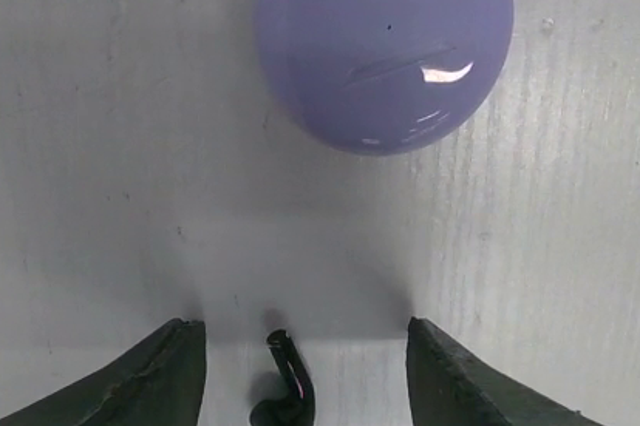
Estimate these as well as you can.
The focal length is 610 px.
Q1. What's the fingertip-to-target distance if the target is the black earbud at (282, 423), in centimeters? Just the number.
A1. 2.7

